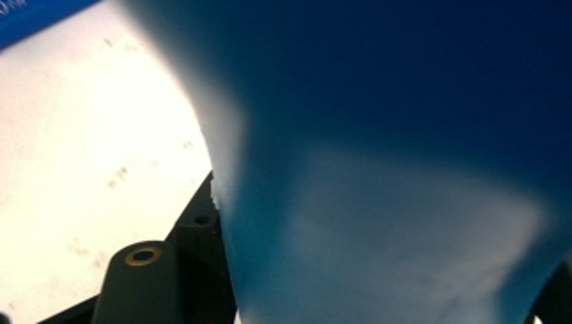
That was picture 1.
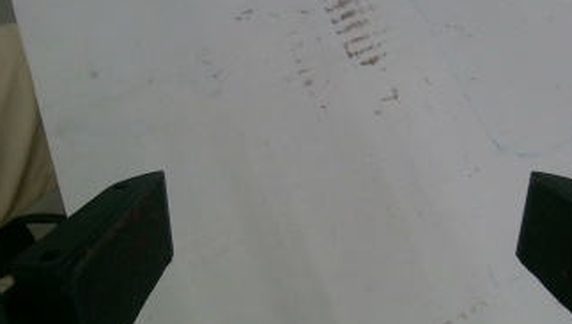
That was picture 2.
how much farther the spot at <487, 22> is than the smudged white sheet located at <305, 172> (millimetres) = 47
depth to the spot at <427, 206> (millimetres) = 270
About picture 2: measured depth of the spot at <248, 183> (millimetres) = 268
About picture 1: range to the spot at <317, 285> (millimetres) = 68
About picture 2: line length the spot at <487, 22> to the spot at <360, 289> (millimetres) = 248
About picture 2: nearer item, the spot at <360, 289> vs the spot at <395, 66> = spot at <360, 289>
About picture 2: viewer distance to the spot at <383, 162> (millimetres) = 278
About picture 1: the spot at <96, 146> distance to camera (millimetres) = 273
